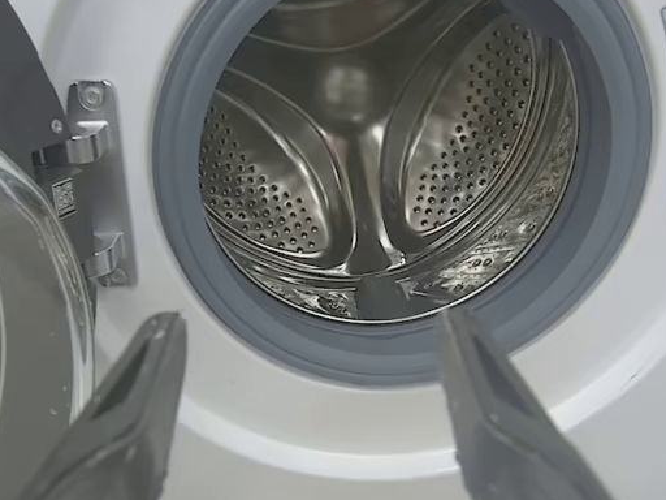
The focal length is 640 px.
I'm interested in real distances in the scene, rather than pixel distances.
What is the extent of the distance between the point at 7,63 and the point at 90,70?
0.296ft

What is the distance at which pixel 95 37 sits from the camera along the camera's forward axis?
15.46 inches

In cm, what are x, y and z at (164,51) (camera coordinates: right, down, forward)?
(-10.4, -12.2, 39.9)

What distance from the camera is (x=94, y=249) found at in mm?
424

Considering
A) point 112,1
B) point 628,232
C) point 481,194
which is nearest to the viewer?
point 112,1

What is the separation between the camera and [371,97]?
2.597ft

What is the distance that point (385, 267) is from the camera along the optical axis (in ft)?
2.875

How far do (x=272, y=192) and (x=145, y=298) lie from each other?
0.385 metres

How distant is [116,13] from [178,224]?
137 mm

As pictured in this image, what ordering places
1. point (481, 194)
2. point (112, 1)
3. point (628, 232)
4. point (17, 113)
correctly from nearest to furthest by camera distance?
point (17, 113) → point (112, 1) → point (628, 232) → point (481, 194)

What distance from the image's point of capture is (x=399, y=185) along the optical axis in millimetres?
829

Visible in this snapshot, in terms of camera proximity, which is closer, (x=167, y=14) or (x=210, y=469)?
(x=167, y=14)

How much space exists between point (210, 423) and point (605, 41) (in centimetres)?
38.9

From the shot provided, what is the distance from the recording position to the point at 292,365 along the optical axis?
1.603ft

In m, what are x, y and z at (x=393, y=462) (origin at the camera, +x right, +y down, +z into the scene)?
(0.050, 0.177, 0.522)

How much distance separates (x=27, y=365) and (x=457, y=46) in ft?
1.988

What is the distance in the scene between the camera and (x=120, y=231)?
1.422ft

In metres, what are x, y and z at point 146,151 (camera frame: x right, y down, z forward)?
(-0.122, -0.064, 0.421)

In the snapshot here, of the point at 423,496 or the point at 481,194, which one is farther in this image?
the point at 481,194

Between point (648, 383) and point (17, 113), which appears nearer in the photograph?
point (17, 113)

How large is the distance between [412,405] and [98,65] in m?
0.337

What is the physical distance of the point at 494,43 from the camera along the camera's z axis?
735mm

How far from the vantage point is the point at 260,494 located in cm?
51.3
